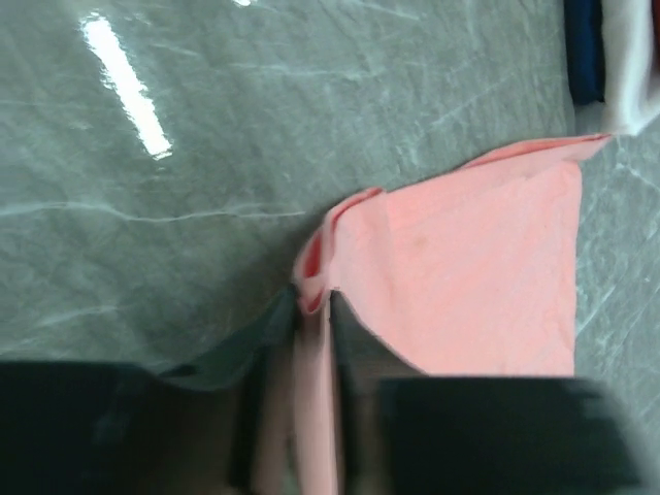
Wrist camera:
I need to move sideways to line up with the pink cloth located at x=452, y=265, and the move is 91 mm to the right.
To be level with the pink cloth, the gripper must still advance 90 mm.
